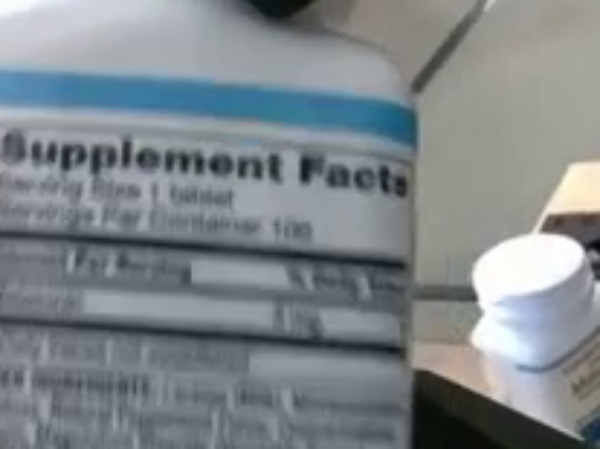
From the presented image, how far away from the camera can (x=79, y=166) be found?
0.080 metres

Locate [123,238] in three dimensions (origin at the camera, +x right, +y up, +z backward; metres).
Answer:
(-0.015, -0.001, -0.080)

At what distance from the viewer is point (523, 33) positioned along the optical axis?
11.595 feet

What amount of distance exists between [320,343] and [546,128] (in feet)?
9.509

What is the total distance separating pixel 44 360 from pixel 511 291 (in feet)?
0.999

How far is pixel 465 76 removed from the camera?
11.130ft

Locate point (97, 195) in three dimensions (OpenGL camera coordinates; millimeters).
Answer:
(-18, 3, -80)

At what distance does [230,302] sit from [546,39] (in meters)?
3.504

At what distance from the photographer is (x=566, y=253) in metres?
0.374

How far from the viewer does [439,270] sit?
244.5cm

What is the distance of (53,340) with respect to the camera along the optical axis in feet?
0.255

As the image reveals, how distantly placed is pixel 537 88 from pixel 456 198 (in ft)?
2.004

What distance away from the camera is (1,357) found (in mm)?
76

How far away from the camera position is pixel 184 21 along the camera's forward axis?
0.085 meters

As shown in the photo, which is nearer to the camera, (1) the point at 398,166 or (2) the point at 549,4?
(1) the point at 398,166

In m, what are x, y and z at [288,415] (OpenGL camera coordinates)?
(-0.001, -0.016, -0.082)

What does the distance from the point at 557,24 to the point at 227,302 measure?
3.578 m

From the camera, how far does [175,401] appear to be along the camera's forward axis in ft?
0.260
